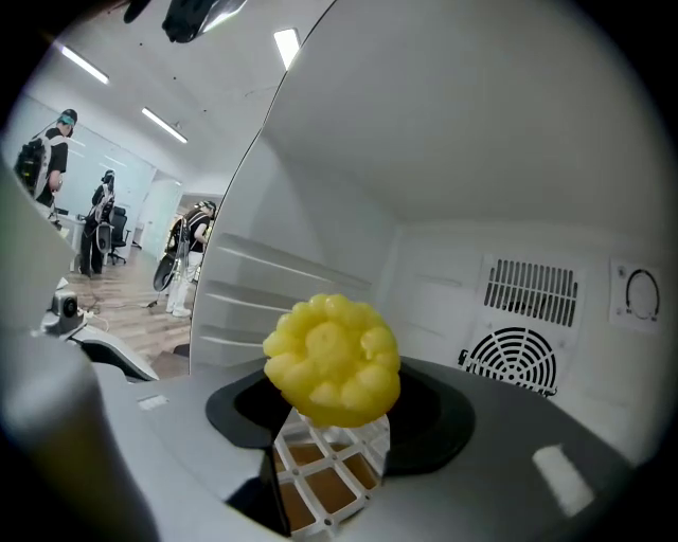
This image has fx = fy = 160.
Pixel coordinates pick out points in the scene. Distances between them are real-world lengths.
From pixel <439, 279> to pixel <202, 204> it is 247.8 centimeters.
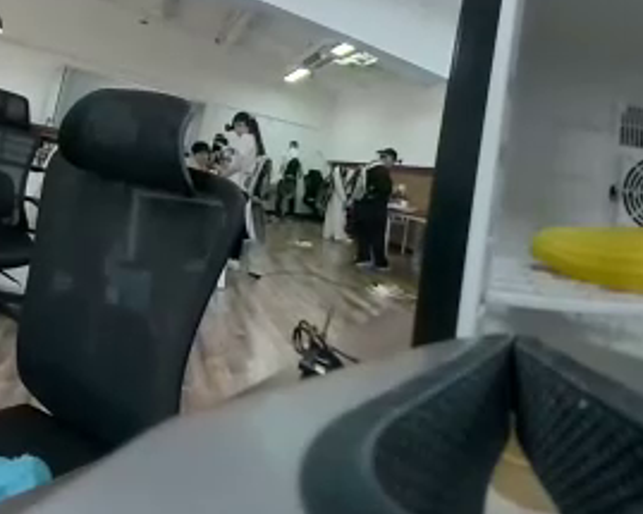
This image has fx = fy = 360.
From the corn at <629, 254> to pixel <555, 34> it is 21.2 centimeters.
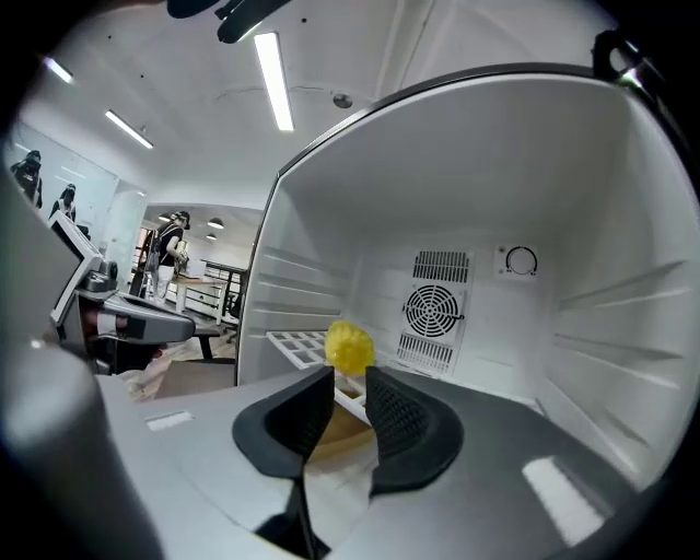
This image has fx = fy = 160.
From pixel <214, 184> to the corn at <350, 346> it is 400.5 centimeters.
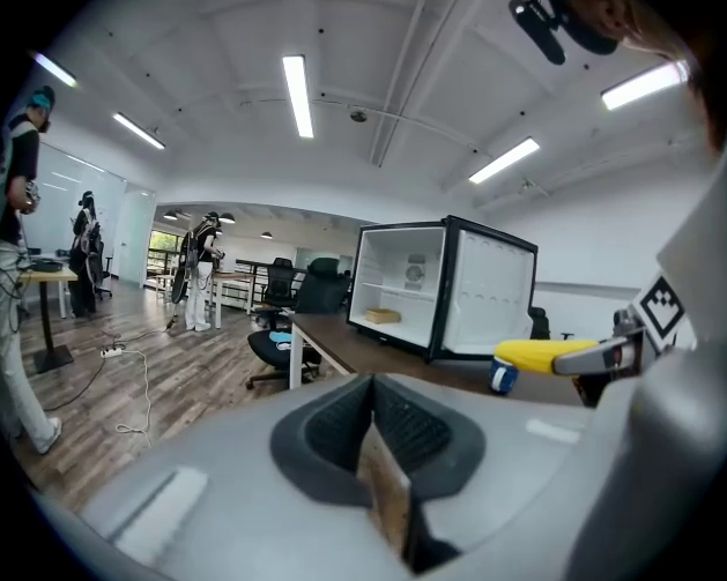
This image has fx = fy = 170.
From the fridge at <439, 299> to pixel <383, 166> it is 372.1 centimeters.
